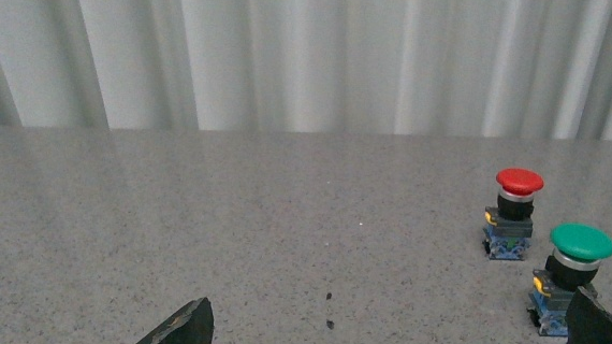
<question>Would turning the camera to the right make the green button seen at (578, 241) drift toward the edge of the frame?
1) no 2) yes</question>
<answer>1</answer>
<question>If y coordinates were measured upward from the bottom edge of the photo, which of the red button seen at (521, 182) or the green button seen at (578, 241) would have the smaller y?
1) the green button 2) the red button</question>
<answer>1</answer>
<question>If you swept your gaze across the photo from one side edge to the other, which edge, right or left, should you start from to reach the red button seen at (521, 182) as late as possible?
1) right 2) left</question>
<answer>2</answer>
